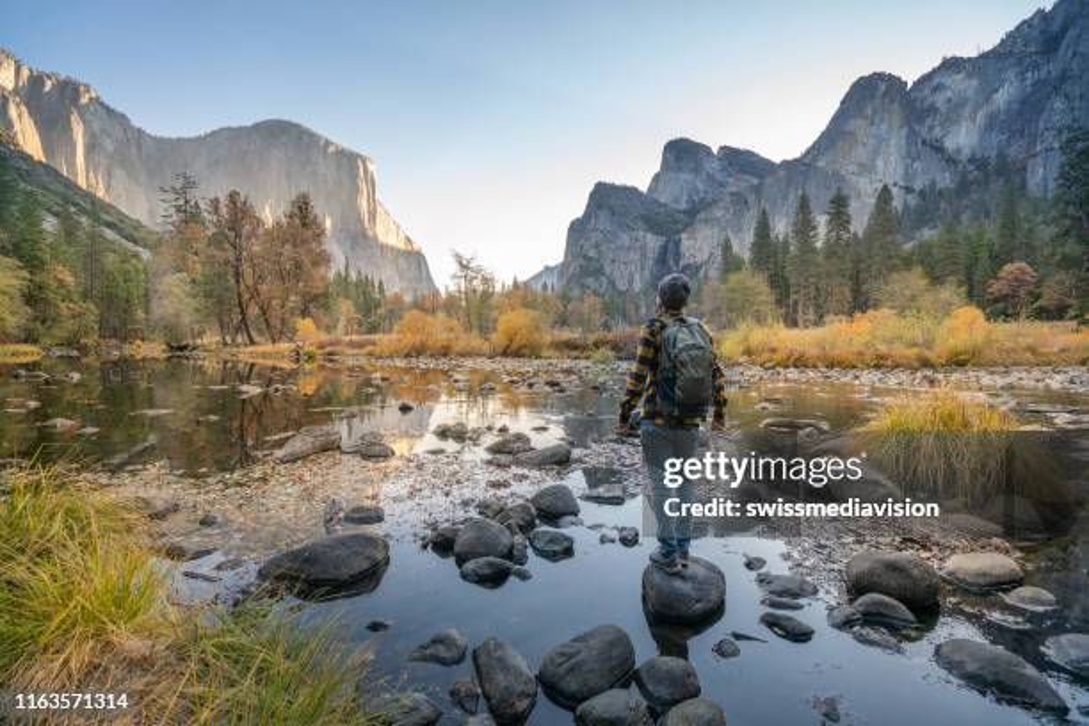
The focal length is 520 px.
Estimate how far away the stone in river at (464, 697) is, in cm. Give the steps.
Edge pixels: (468, 679), (468, 714)
Physical span ≈ 22.0 cm
Span in the image = 714 - 679 = 35 px
Distance from the camera = focal length * physical span / span in the image = 520 * 22.0 / 35 = 326.9 cm
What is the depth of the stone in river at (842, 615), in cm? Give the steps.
Edge pixels: (826, 617), (861, 617)
Physical span ≈ 27.2 cm
Span in the image = 861 - 826 = 35 px
Distance from the camera = focal length * physical span / span in the image = 520 * 27.2 / 35 = 404.1 cm
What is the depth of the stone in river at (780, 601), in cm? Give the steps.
Edge pixels: (760, 600), (804, 606)
Physical span ≈ 37.0 cm
Span in the image = sqrt((804 - 760)^2 + (606 - 600)^2) = 44 px
Distance from the camera = focal length * physical span / span in the image = 520 * 37.0 / 44 = 437.3 cm
